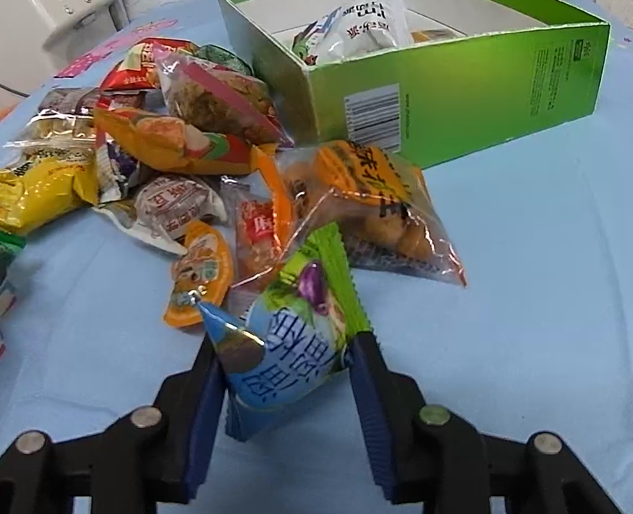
From the look of it, the white packet seen at 361,25 is 0.206 meters from the camera.
From the look of it, the green cardboard box seen at 465,98 is 0.170 meters from the camera.
From the look of it, the spot at pixel 428,256 is 0.146 meters from the camera.
From the look of it, the spot at pixel 34,123 is 0.213 meters from the camera.
From the look of it, the spot at pixel 282,415 is 0.127 meters from the camera.
From the look of it, the blue-and-green snack packet seen at 295,337 is 0.102 meters from the camera.
Of the spot at pixel 305,43 and the spot at pixel 564,310, the one farther from the camera is the spot at pixel 305,43.
The distance from the camera to the spot at pixel 259,383 is 0.100 meters.
